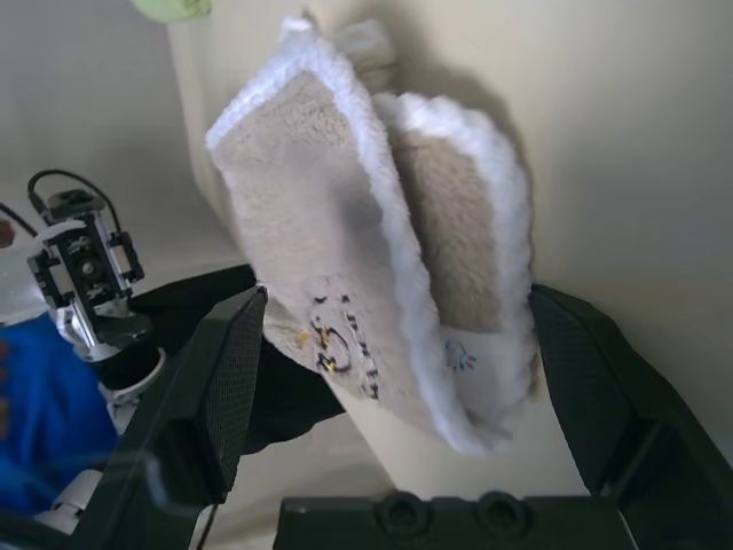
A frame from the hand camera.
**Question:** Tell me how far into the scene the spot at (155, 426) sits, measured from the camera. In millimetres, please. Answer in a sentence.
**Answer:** Looking through the camera, the spot at (155, 426) is about 75 mm away.

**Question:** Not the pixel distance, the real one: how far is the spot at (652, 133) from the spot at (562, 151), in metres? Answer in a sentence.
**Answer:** Measured point to point, the spot at (652, 133) and the spot at (562, 151) are 0.021 m apart.

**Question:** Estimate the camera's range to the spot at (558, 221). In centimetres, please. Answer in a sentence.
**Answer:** From where the picture was taken, the spot at (558, 221) is about 11.5 cm away.

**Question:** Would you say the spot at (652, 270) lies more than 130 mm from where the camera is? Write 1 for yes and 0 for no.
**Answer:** 0

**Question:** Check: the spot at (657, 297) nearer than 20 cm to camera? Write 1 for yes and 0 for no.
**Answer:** 1

